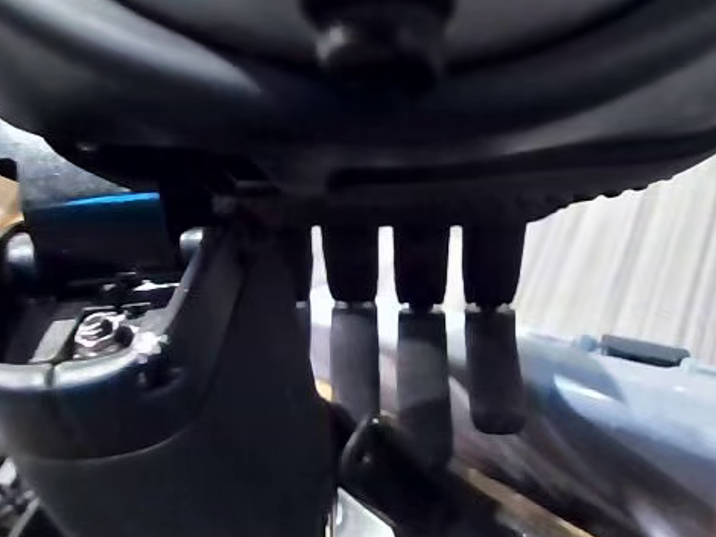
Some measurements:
point (430, 505) observed depth: 97 mm.
distance camera to point (681, 416): 100 mm.
closest between point (508, 308) and point (210, 60): Point (210, 60).
depth reading for point (58, 143): 54 mm.
depth to point (560, 381): 111 mm.
